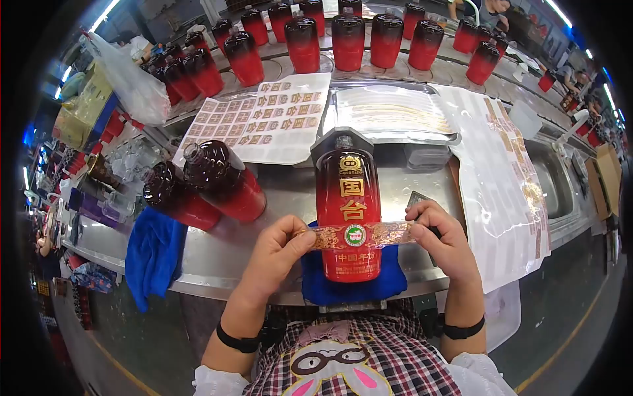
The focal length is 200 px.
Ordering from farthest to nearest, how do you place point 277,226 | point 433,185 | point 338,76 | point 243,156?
point 338,76 → point 433,185 → point 243,156 → point 277,226

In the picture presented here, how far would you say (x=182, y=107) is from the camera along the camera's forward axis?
18.57 inches

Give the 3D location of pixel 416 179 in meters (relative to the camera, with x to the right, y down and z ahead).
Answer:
(0.178, -0.058, 0.375)

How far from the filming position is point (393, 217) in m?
0.346

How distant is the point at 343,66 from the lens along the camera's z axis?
1.490 ft

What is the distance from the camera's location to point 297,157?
0.319m

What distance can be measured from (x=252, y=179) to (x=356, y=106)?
0.258 meters

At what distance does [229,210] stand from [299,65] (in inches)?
16.70

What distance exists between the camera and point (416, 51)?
16.30 inches

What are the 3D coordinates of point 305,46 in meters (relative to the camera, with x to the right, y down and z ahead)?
(-0.055, -0.407, 0.389)

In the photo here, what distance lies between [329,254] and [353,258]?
31 millimetres

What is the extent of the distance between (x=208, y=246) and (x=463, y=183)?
552 millimetres

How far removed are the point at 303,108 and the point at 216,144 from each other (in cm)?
20.4

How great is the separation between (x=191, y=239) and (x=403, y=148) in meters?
0.496

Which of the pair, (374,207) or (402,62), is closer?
(374,207)

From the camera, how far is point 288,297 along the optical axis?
0.352 metres

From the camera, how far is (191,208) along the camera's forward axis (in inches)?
11.76

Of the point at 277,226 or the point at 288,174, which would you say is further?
the point at 288,174

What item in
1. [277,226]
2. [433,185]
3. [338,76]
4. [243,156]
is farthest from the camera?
[338,76]

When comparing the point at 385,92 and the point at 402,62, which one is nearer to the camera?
the point at 385,92

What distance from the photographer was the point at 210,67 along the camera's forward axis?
1.304 ft

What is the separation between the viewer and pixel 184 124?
18.10 inches

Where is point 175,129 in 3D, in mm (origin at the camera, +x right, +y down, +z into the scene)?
(-472, -246, 466)
